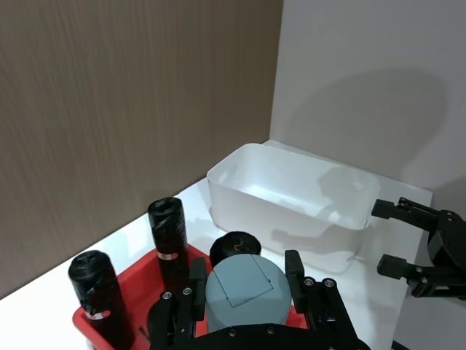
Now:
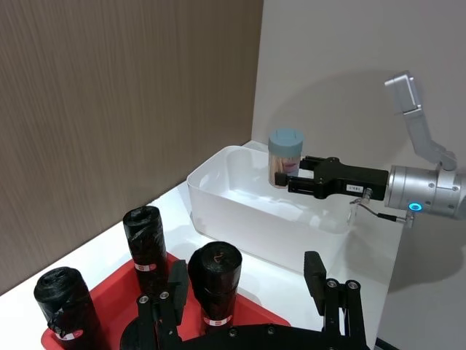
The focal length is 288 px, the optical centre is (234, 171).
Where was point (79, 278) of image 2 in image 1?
[107, 262]
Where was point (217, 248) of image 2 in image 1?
[237, 237]
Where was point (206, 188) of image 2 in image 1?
[226, 183]
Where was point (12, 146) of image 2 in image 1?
[47, 140]
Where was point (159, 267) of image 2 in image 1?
[181, 257]
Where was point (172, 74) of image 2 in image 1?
[193, 73]
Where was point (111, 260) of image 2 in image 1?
[134, 251]
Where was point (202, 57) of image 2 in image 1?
[222, 56]
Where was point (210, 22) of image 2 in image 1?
[231, 22]
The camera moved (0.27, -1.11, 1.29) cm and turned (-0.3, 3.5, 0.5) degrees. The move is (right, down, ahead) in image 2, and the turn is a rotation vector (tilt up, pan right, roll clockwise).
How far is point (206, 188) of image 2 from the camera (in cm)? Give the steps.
Match in image 1: (226, 183)
Lens distortion: small
With the camera's turn undone = (226, 183) rotated by (0.3, -3.5, -0.5) degrees = (208, 182)
Parallax in y = 182 - 188 = -6 px, too small to triangulate
Depth by eye: about 61.8 cm
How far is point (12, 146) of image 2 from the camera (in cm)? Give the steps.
Match in image 1: (47, 140)
Lens distortion: small
With the camera's turn undone = (47, 140) rotated by (0.3, -3.5, -0.5) degrees = (21, 139)
Parallax in x = 21 - 12 = 9 px, too small to triangulate
Depth by eye: about 39.1 cm
